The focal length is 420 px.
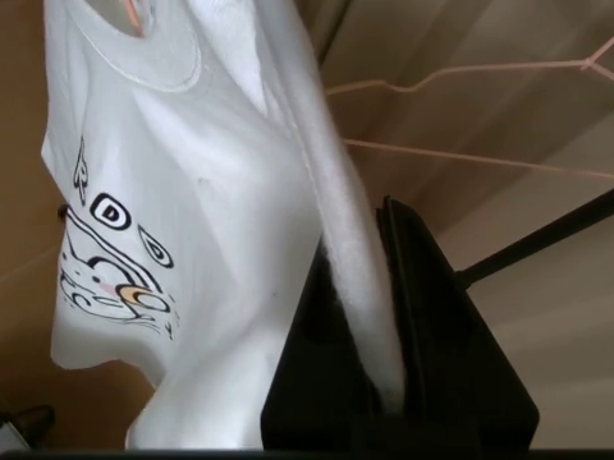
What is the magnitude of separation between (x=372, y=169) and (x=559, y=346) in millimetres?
503

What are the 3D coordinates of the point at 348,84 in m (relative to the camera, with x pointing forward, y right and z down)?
(0.764, 0.078, -0.270)

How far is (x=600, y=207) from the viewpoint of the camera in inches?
12.30

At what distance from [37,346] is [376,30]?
3.479ft

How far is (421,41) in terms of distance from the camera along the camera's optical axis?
62.1 cm

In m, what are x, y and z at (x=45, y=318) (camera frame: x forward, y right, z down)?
(1.088, -0.656, 0.224)

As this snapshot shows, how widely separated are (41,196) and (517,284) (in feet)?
4.112

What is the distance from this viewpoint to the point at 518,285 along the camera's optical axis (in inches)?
28.97

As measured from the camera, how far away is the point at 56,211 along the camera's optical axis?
3.952 ft

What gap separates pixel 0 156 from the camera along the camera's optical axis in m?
1.235

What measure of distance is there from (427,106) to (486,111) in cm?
9.9

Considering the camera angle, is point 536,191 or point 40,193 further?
point 40,193

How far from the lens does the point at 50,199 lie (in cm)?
122.4

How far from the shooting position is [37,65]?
139.3 cm

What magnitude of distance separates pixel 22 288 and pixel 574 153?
1.255 metres

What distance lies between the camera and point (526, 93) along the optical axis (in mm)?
546

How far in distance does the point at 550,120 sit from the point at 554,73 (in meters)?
0.063

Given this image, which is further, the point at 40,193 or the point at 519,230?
the point at 40,193

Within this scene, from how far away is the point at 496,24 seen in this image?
51.6 centimetres

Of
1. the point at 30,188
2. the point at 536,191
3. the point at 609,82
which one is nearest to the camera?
the point at 609,82

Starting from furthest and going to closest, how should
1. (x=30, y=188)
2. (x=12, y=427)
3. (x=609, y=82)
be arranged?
(x=30, y=188), (x=12, y=427), (x=609, y=82)

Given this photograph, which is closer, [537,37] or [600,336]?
[537,37]

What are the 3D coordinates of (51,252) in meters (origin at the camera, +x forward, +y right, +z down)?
(1.162, -0.683, 0.060)
